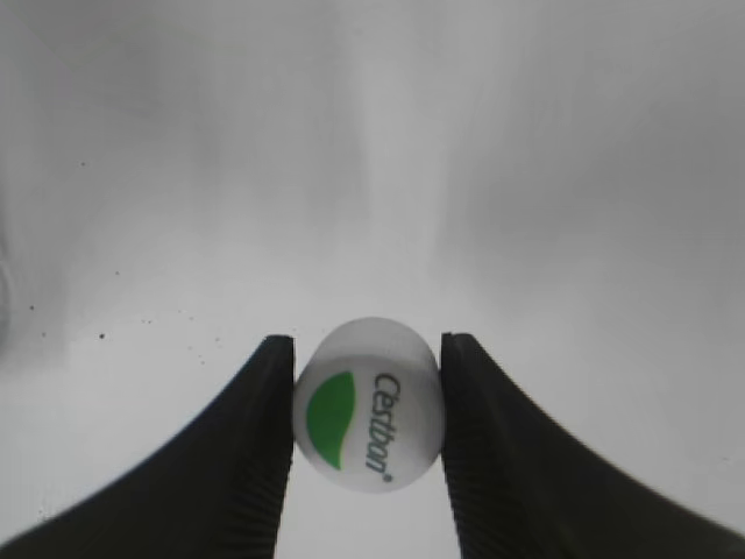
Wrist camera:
<question>Not the length, the width: how wide is the cap seen at (369, 420)? No need to be exact. Write numbers in words.</question>
<answer>three centimetres</answer>
